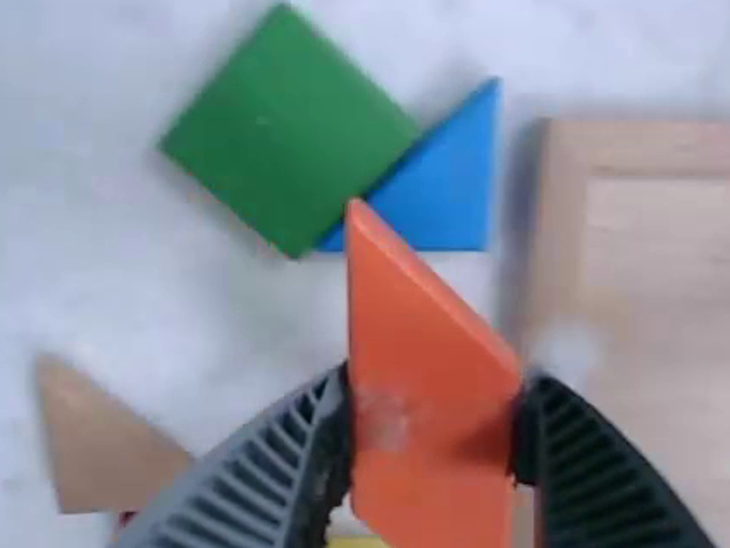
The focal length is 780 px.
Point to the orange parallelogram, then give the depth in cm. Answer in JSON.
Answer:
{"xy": [408, 307], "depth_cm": 11.3}

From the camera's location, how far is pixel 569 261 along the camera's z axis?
6.35 inches

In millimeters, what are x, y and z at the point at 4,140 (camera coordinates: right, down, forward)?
(-70, -26, 157)

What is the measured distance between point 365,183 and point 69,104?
5.9 cm

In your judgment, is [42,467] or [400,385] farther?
[42,467]

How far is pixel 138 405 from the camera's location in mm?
172

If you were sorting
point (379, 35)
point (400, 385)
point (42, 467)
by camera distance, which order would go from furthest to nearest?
point (42, 467) → point (379, 35) → point (400, 385)

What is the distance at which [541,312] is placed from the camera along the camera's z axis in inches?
6.51

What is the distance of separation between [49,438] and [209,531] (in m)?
0.097

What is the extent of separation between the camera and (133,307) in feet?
0.545

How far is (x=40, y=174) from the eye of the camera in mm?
159

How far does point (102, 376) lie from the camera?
171mm

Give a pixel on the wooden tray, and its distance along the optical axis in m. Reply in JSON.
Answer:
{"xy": [555, 247], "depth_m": 0.160}

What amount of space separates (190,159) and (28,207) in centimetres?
3.6

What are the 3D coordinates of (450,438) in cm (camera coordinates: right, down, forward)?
(1.3, 2.5, 12.0)

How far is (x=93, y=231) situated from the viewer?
0.531ft

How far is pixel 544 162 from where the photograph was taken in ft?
0.505

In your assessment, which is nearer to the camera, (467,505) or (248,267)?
(467,505)

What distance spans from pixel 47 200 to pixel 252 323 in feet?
0.154
